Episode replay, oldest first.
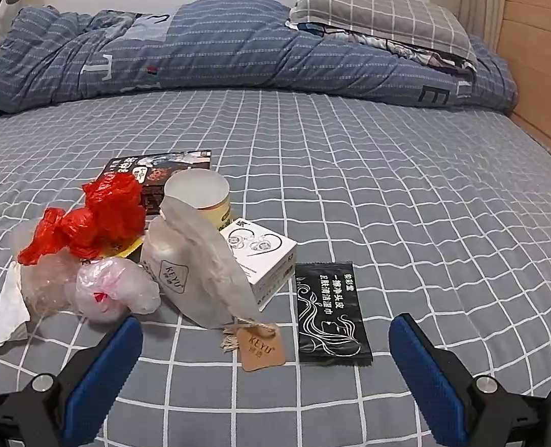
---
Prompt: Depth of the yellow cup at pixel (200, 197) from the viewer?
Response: 0.291 metres

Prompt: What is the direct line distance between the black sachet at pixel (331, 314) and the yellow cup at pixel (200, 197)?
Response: 0.163 metres

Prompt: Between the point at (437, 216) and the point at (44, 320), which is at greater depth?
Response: the point at (437, 216)

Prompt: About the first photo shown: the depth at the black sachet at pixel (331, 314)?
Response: 0.269 metres

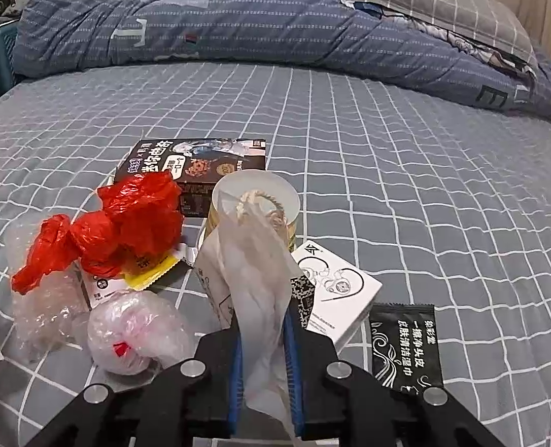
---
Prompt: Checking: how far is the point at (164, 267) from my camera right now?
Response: 0.242 metres

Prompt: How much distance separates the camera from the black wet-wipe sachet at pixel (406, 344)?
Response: 0.217 metres

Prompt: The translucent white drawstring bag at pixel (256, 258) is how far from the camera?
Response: 0.104 metres

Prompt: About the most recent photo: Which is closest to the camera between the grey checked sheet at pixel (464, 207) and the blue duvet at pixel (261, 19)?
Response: the grey checked sheet

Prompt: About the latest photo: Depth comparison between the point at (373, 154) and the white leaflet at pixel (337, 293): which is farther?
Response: the point at (373, 154)

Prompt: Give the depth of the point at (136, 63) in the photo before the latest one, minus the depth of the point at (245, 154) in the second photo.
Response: 0.485 metres

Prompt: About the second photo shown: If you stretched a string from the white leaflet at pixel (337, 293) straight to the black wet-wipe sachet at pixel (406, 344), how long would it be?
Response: 0.076 metres

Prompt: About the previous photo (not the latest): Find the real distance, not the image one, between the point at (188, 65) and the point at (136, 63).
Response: 0.169 metres

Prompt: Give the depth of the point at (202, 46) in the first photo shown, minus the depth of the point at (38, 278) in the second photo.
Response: 0.636 metres

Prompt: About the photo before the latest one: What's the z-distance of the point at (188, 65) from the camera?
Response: 0.822 metres

